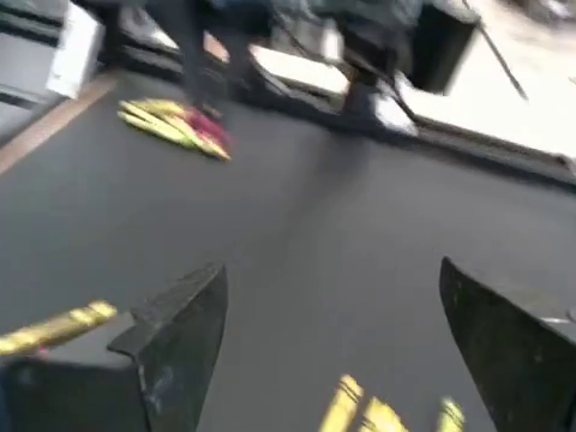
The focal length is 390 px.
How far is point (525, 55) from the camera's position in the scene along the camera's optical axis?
12.466 feet

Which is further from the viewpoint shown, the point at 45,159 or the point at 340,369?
the point at 45,159

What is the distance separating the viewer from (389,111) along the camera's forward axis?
1.860ft

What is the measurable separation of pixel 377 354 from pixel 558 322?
0.876 feet

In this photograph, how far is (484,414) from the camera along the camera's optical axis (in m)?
0.293

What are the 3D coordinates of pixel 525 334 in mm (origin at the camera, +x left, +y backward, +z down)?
(-44, -71, 22)

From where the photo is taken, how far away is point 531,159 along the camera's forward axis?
0.563 metres

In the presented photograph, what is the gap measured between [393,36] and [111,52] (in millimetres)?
390

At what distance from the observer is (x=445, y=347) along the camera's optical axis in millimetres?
330

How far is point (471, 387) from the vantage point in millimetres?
308

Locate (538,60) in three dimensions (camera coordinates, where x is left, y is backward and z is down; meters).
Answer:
(-2.478, -3.744, -1.538)

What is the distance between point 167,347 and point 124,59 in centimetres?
59.5

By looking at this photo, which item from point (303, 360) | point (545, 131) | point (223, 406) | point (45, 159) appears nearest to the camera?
point (223, 406)

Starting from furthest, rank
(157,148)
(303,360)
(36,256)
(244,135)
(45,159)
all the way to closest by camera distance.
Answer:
1. (244,135)
2. (157,148)
3. (45,159)
4. (36,256)
5. (303,360)

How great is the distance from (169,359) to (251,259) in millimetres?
293

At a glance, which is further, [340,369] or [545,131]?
[545,131]

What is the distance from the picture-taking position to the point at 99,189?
15.39 inches

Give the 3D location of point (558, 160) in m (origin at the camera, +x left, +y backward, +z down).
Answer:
(-0.415, -0.581, -0.086)

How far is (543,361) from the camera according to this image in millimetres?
66

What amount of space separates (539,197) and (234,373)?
0.474 m

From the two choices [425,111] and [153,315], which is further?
[425,111]

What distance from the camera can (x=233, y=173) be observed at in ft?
1.457

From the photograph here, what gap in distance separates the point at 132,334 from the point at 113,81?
0.558 meters
